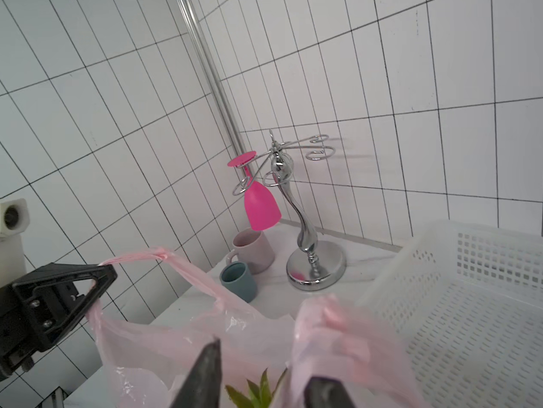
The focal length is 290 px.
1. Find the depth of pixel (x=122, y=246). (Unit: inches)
I'd estimate 29.3 in.
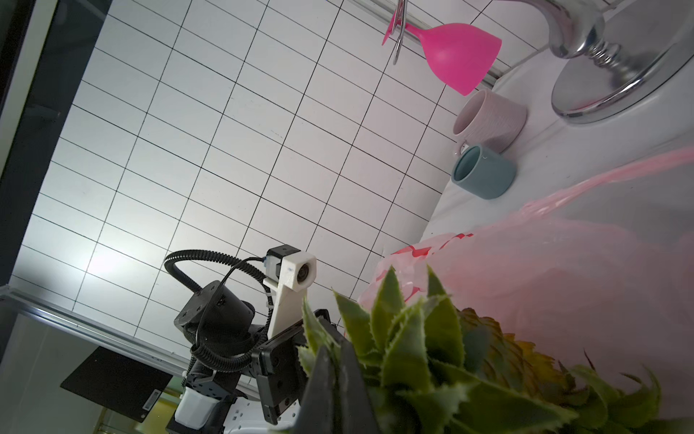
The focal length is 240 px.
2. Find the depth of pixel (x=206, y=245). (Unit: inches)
I'd estimate 25.0 in.
